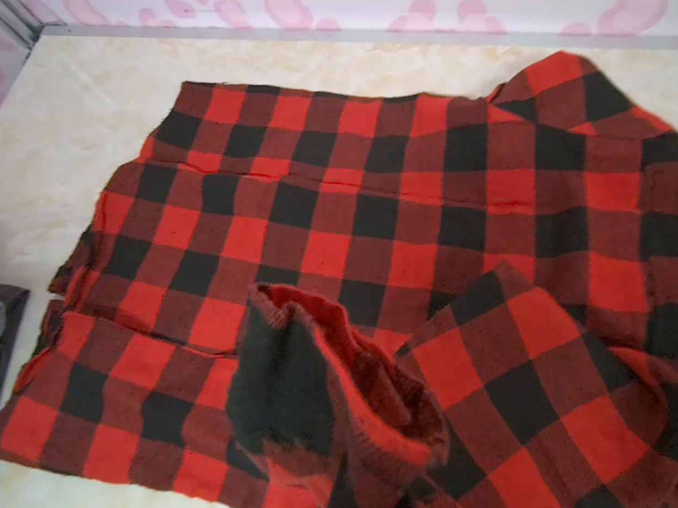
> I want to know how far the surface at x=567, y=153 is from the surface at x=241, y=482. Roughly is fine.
358 mm
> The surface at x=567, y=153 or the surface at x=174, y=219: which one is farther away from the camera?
the surface at x=174, y=219
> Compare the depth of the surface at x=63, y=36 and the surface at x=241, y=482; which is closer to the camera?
the surface at x=241, y=482
